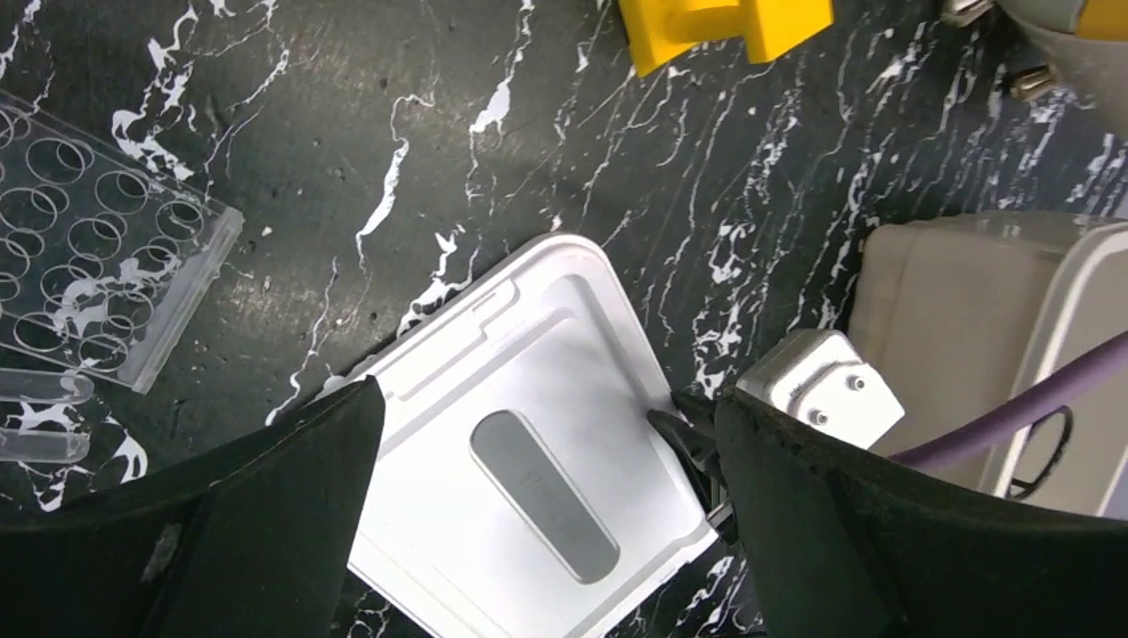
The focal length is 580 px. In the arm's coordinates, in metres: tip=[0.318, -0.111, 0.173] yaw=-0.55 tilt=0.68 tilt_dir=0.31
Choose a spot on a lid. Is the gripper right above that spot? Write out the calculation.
Lid: at (534, 524)
Spot straight below the gripper: (395, 252)
Offset right in the image: about 0.066 m
Offset up in the image: about -0.180 m
Image right, in the arm's axes = (cos(yaw), sin(yaw)) = (cos(-0.55), sin(-0.55)) = (0.853, -0.523)
Image up, in the arm's axes = (-sin(yaw), cos(yaw)) = (0.523, 0.853)
Move = offset right * image right + offset up * image up = 0.066 * (0.853, -0.523) + (-0.180) * (0.523, 0.853) = (-0.038, -0.188) m
New position = tip + move = (0.318, -0.111) + (-0.038, -0.188) = (0.280, -0.299) m
Distance to move = sqrt((-0.038)^2 + (-0.188)^2) = 0.192 m
Lined up (within 0.02 m)? 0.192 >= 0.02, so no
